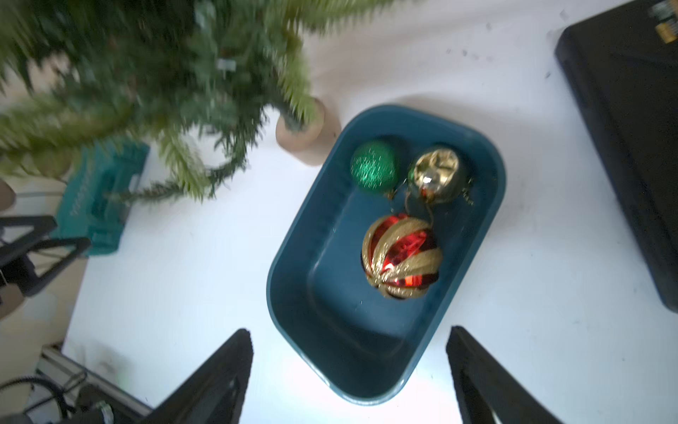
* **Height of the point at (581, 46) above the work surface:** 2 cm
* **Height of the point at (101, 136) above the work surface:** 23 cm
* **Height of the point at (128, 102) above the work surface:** 23 cm
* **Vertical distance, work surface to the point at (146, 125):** 21 cm
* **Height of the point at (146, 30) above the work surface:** 23 cm
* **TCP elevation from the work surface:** 18 cm
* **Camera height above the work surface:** 28 cm
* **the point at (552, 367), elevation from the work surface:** 0 cm
